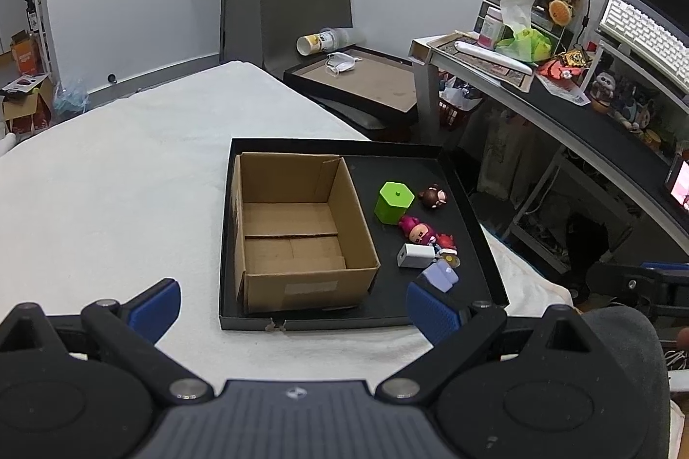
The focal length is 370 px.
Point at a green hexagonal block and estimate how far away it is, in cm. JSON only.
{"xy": [393, 202], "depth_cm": 53.7}
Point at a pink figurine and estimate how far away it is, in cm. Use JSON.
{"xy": [416, 232], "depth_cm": 52.7}
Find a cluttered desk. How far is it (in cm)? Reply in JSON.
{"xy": [592, 115], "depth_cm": 51.9}
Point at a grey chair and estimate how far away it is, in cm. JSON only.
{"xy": [307, 3], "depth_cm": 103.8}
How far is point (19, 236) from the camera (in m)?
0.47
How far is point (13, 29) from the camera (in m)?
1.77
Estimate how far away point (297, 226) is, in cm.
53.2
